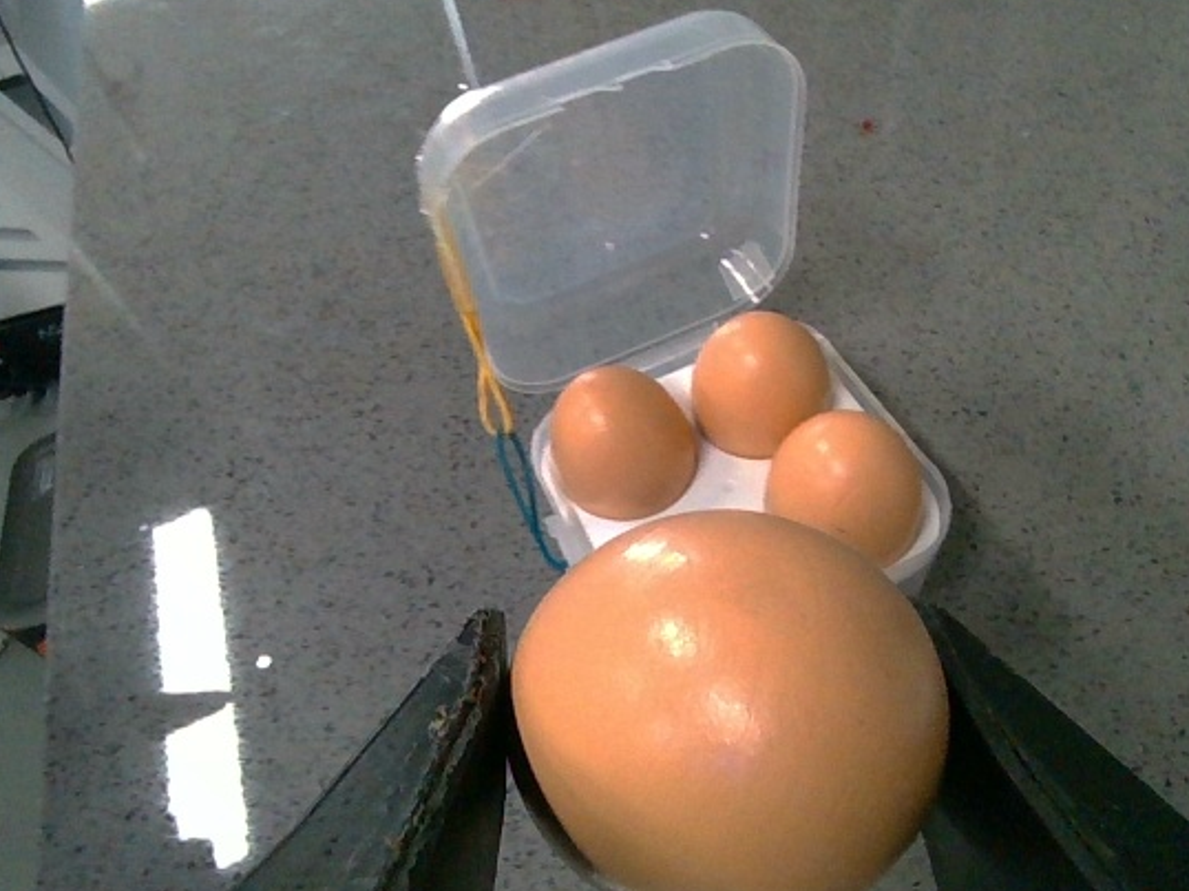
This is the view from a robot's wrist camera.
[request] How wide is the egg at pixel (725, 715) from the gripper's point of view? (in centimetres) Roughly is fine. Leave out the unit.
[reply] 4
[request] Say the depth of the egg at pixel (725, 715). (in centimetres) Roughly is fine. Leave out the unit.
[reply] 7
